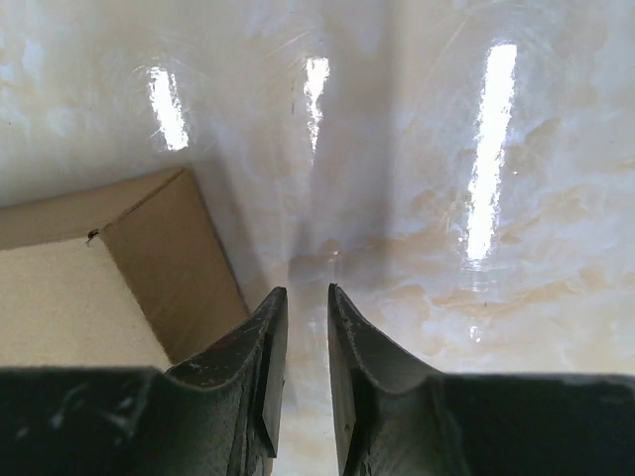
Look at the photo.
With the gripper as reference, the box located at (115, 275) sits to the left.
The depth of the box is 11 cm.
